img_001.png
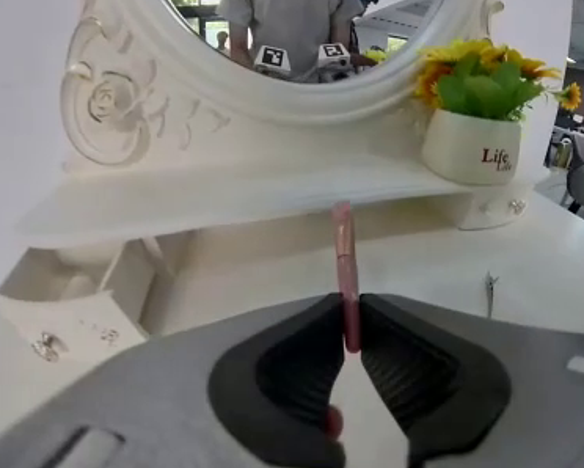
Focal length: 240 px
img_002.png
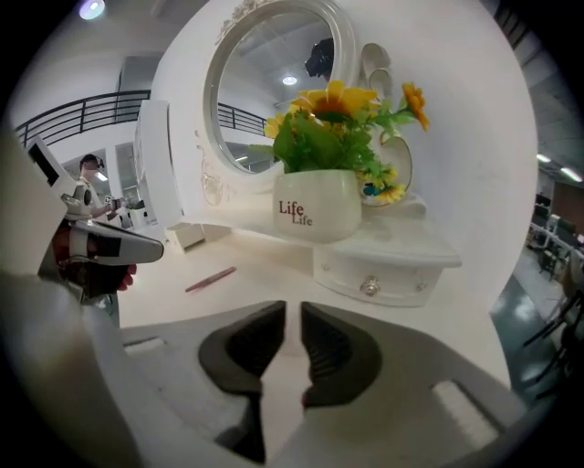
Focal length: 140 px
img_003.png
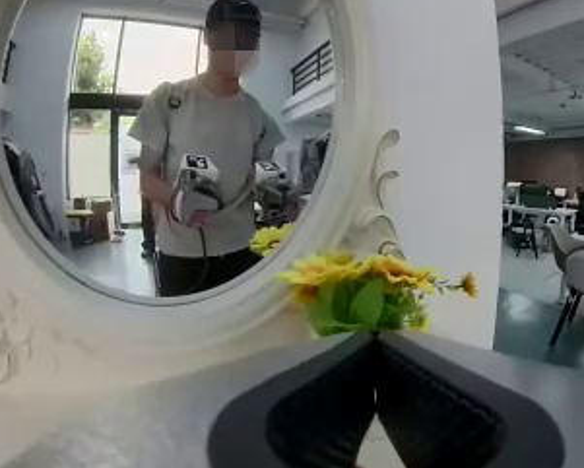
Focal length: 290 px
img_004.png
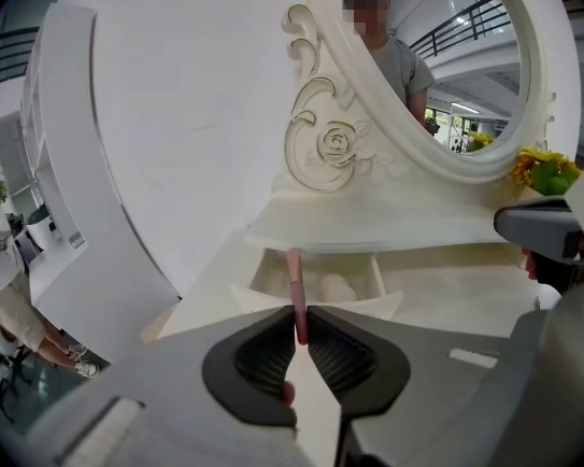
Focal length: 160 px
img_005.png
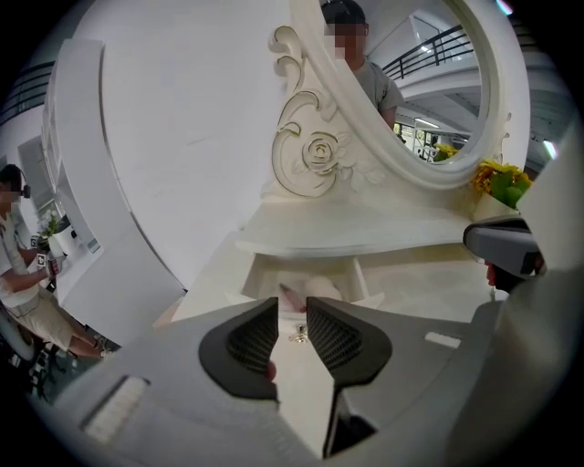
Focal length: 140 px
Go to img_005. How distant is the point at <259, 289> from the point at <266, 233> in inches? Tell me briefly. About 3.3 inches.
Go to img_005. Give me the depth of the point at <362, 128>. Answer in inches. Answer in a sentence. The point at <362, 128> sits about 6.8 inches away.
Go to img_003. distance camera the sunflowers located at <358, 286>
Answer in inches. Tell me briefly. 11.7 inches or so.
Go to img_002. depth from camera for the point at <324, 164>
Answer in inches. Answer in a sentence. It's about 5.4 inches away.
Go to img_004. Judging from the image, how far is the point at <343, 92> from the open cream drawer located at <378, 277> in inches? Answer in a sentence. It comes to 9.9 inches.
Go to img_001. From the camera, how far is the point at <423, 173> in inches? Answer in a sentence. It's about 9.8 inches away.
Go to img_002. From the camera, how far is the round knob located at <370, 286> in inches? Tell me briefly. About 5.7 inches from the camera.
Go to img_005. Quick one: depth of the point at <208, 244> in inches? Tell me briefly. Looks like 19.9 inches.
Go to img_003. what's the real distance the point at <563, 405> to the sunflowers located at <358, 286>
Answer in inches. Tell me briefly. 9.9 inches
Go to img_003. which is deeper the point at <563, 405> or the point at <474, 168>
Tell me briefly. The point at <474, 168>.
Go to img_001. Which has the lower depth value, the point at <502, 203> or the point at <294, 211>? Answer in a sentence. The point at <294, 211> is the nearer one.
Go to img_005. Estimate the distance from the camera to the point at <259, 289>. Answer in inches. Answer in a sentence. I'd estimate 7.5 inches.
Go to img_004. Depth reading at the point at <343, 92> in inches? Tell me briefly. Approximately 7.1 inches.
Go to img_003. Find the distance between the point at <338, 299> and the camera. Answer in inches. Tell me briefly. 11.8 inches or so.
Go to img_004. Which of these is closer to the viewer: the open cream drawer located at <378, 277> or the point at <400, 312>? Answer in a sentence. The open cream drawer located at <378, 277> is closer.
